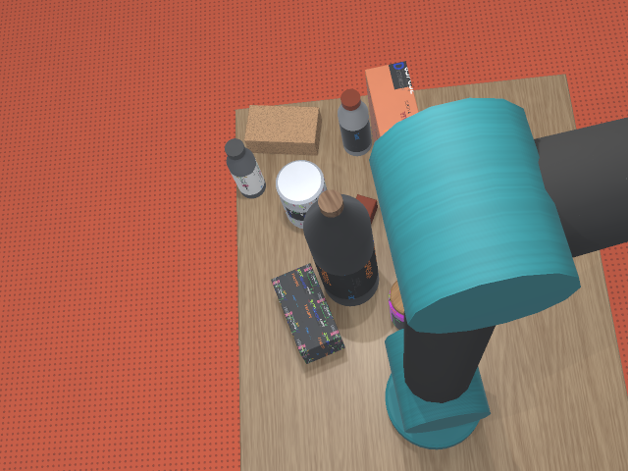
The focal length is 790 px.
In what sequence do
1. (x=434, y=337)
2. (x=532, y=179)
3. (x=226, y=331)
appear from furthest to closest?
(x=226, y=331) > (x=434, y=337) > (x=532, y=179)

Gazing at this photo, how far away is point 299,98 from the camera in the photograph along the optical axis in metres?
2.063

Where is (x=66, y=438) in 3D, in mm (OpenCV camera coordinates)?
(-571, 467, 1819)

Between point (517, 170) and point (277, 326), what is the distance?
0.803 m

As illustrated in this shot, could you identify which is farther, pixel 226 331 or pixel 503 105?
pixel 226 331

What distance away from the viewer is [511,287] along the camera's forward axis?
0.451m

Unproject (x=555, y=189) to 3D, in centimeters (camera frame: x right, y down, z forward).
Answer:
(14.6, -2.7, 47.5)

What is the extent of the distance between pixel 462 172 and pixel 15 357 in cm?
169.0

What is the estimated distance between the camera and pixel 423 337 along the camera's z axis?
26.09 inches

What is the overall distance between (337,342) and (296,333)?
0.202ft

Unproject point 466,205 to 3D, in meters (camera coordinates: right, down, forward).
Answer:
(0.087, -0.017, 0.451)

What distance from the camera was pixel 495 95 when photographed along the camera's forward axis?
1320 millimetres

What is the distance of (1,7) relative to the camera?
229.6 centimetres

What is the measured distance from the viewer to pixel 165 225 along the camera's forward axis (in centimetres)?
198.1

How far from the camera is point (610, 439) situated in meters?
1.107

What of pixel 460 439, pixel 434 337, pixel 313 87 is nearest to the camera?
pixel 434 337

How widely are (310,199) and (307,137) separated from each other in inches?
5.94

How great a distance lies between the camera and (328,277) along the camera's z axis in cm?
110.3

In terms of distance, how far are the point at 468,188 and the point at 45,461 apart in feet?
5.308

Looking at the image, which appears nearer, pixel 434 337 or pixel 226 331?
pixel 434 337

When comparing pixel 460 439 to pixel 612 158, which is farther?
pixel 460 439

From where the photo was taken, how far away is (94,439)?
1.810 metres

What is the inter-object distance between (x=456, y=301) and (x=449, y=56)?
1.695 meters
